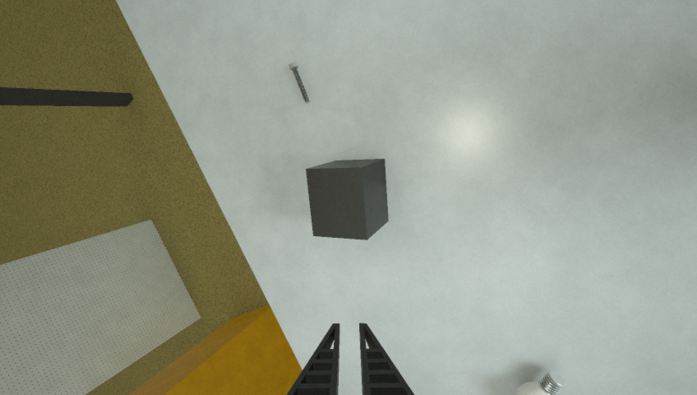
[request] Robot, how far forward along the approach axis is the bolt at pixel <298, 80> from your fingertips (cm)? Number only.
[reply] 19.9
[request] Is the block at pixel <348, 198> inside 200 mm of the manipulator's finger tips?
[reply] yes
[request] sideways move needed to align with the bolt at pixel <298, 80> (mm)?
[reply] 47 left
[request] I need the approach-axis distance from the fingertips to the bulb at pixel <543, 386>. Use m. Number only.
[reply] 0.102
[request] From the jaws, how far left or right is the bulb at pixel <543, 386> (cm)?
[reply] 15.8 right
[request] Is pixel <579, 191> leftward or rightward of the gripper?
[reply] right
